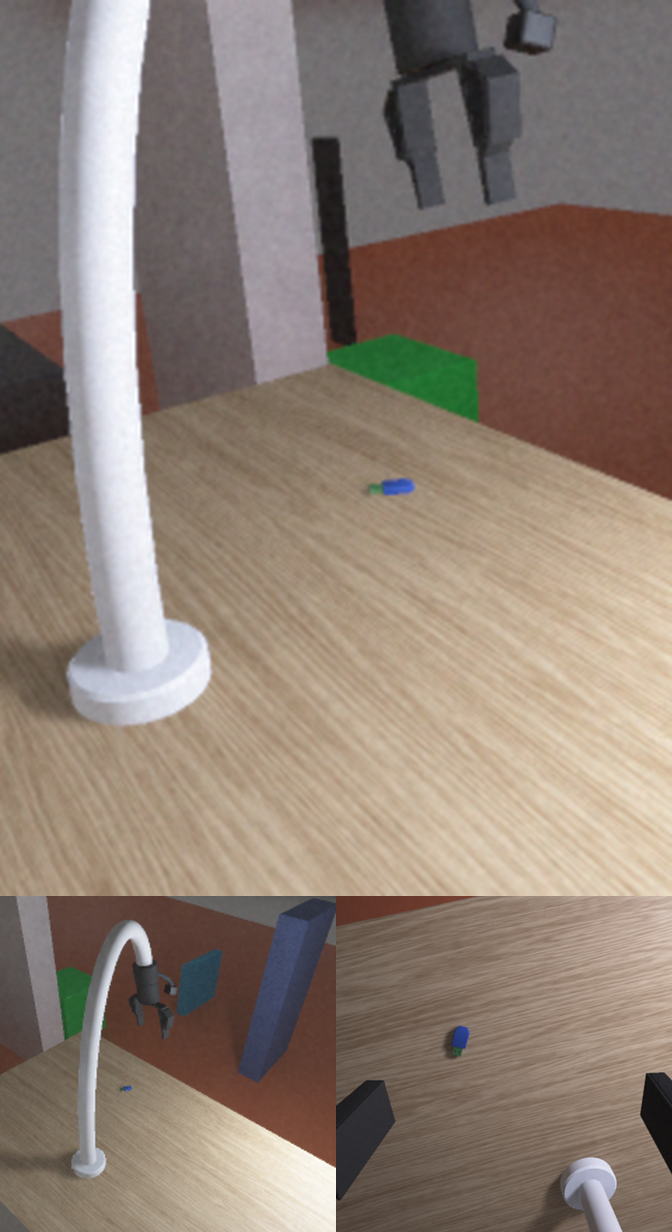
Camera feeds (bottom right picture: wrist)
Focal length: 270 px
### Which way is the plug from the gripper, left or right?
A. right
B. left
B

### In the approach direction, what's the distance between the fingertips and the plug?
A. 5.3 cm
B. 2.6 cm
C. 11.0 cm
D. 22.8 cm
D

